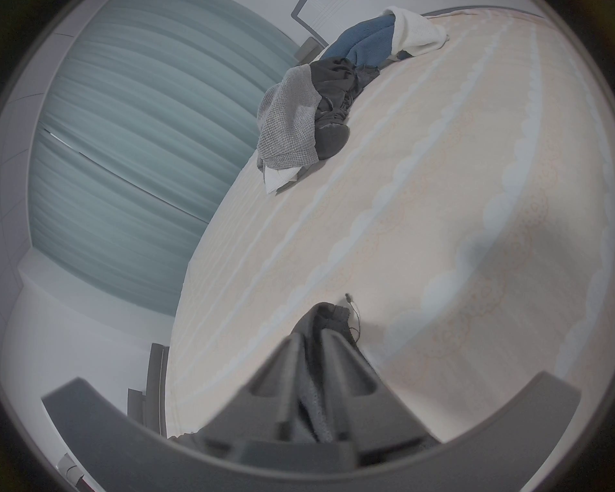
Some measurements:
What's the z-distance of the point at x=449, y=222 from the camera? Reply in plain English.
In this image, the depth of the point at x=449, y=222 is roughly 0.081 metres.
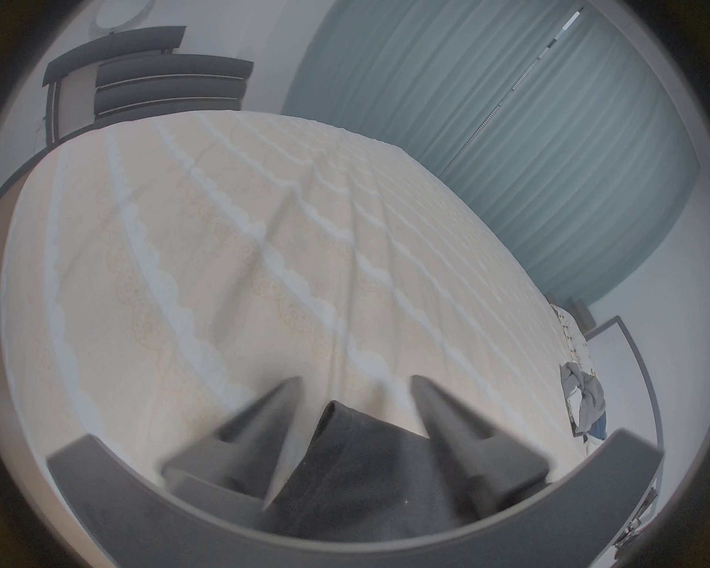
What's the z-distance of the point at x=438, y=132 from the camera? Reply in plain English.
In this image, the depth of the point at x=438, y=132 is roughly 1.047 metres.
